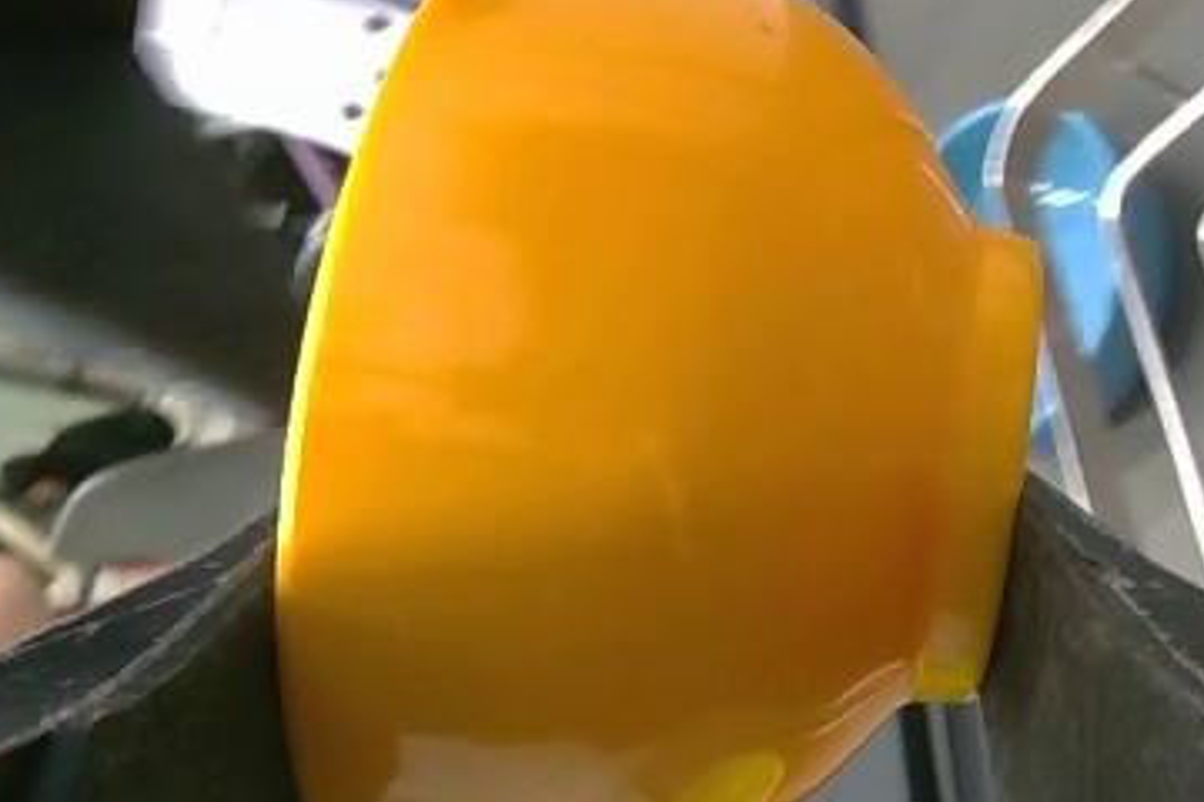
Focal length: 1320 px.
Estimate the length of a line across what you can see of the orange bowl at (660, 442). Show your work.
True size: about 6.5 cm
Opposite edges: (301, 368), (1013, 487)
Size in pixels = sqrt((1013 - 301)^2 + (487 - 368)^2) = 722 px
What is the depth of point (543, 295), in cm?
10.7
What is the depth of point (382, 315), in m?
0.105
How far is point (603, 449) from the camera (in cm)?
10.6
